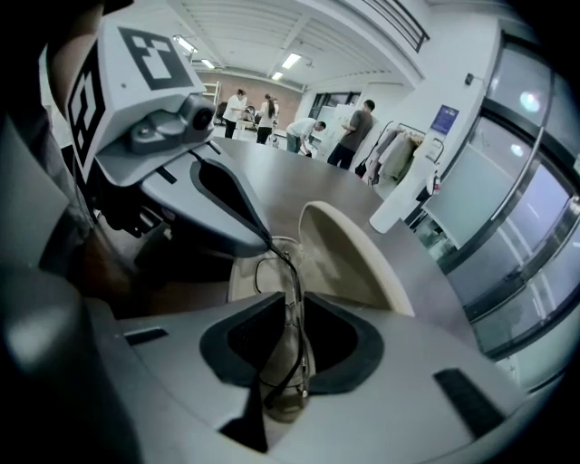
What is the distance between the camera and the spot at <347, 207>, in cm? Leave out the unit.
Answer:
34.2
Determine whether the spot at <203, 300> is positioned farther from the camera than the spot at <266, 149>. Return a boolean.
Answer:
false
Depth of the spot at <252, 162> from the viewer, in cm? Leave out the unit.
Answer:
36.1
